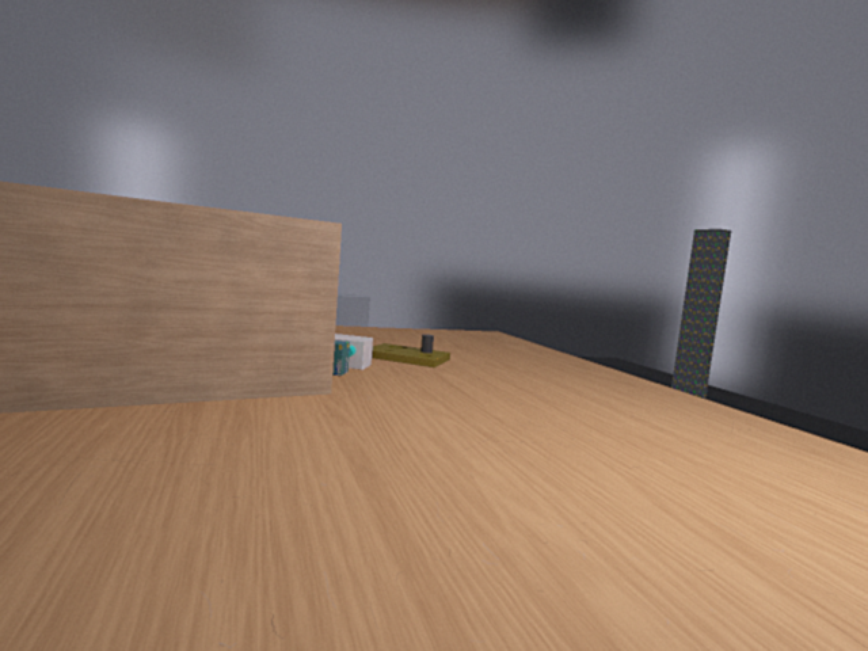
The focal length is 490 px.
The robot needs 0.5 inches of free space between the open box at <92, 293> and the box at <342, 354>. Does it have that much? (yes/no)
Yes.
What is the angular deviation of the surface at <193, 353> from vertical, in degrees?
0 deg.
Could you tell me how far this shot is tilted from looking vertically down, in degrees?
83 deg.
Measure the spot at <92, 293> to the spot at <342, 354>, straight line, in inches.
13.4 inches.
